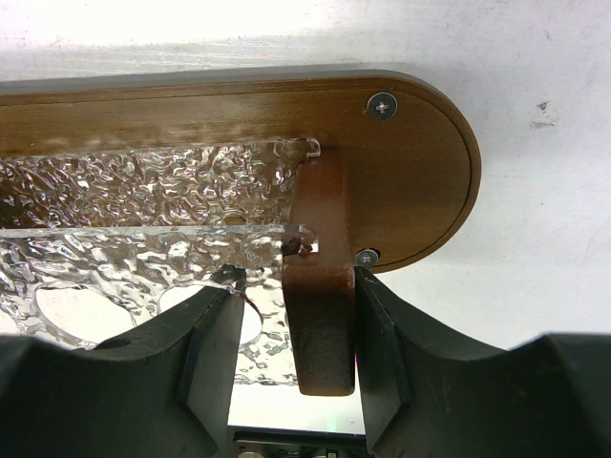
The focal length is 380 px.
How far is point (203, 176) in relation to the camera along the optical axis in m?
0.158

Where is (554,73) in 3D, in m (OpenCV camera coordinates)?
(0.106, -0.065, 0.158)

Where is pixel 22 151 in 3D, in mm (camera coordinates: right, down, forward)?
(-124, -34, 164)

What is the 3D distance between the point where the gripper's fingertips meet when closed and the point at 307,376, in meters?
0.043

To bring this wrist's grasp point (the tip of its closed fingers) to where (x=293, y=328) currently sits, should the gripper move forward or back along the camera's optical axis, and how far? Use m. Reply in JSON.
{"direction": "back", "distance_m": 0.047}

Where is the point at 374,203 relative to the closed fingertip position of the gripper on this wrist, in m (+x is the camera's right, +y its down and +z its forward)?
(0.035, -0.030, 0.021)

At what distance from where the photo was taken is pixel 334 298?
0.095 meters

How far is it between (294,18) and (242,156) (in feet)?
0.196

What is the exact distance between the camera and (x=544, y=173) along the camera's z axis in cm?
18.5

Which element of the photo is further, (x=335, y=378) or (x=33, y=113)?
(x=33, y=113)

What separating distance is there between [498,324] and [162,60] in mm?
256

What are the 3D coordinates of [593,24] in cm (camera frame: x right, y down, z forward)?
(11.4, -8.0, 14.7)

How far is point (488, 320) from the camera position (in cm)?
25.1

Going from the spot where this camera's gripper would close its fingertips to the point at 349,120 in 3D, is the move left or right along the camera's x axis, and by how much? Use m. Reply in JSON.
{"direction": "right", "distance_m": 0.021}

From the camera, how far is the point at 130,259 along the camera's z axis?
10.7 cm

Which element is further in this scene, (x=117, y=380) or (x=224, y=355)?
(x=224, y=355)

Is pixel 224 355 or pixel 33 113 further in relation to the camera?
pixel 33 113

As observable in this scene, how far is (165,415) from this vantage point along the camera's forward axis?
0.210 ft

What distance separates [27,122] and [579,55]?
9.13 inches

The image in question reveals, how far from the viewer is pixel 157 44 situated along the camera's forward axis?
0.526ft

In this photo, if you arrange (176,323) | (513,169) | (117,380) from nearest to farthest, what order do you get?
(117,380), (176,323), (513,169)

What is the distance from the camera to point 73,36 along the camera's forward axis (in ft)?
0.526

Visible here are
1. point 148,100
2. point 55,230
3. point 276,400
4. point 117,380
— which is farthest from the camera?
point 276,400

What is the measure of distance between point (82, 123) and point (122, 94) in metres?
0.024

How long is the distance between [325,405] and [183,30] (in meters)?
0.304

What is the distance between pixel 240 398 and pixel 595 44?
337 millimetres

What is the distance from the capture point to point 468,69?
0.159 m
